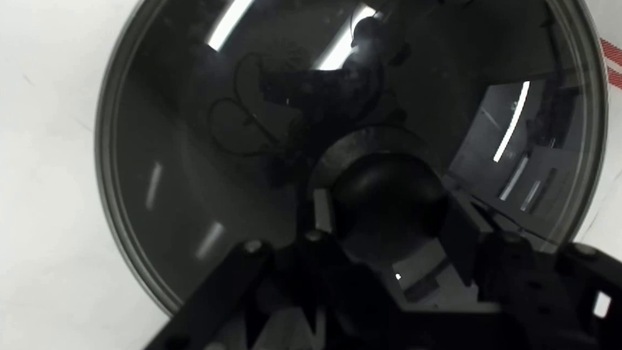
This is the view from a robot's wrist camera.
[request] what is distance of the spot at (161, 290) to the camera
Give it in m. Just the number.
[reply] 0.216
[request] Estimate the distance from the camera to the spot at (568, 56). Give it in m. Just the number.
[reply] 0.202
[request] Distance of the spot at (351, 335) from camera < 0.04 m? Yes or no?
[reply] No.
[request] Depth estimate for the spot at (448, 215), please. Give it in m. Just the number.
[reply] 0.157
